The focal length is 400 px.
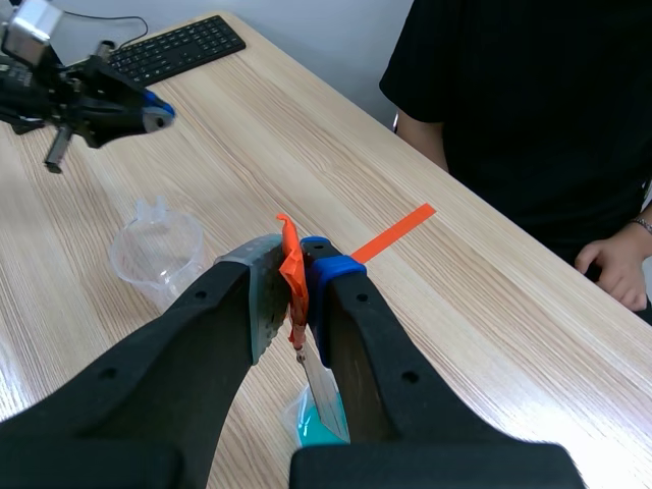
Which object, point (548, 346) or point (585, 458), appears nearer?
point (585, 458)

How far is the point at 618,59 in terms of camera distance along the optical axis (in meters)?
0.436

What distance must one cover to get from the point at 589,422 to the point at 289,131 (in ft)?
1.756

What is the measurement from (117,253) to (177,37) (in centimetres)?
55.1

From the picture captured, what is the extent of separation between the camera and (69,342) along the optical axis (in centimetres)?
44.1

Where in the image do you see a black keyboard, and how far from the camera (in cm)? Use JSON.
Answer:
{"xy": [177, 46], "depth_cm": 74.9}

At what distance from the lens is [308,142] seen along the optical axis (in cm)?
61.8

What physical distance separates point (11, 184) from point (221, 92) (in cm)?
34.9

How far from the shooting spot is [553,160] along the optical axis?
56.2cm

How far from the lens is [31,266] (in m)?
0.497

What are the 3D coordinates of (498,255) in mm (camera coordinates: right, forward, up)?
(208, 497, -16)

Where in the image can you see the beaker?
(157, 251)

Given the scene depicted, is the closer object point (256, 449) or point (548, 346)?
point (256, 449)

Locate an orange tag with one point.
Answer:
(292, 268)

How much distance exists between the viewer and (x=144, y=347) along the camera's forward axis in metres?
0.069

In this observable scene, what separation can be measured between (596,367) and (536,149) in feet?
0.987

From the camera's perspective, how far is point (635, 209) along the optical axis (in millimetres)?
643

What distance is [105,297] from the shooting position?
0.472 metres

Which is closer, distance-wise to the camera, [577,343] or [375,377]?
[375,377]

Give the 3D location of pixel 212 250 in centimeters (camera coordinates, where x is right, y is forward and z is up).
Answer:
(-15.3, 50.8, -1.0)
